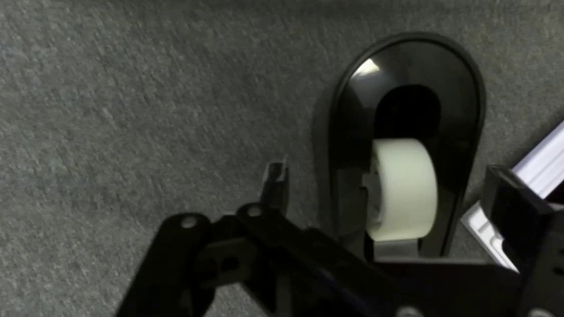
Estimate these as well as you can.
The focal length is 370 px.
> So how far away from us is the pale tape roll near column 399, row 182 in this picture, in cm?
I'd say 14.0 centimetres.
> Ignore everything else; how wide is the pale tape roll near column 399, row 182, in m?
Probably around 0.026 metres.
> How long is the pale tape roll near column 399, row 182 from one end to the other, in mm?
I'd say 42 millimetres.
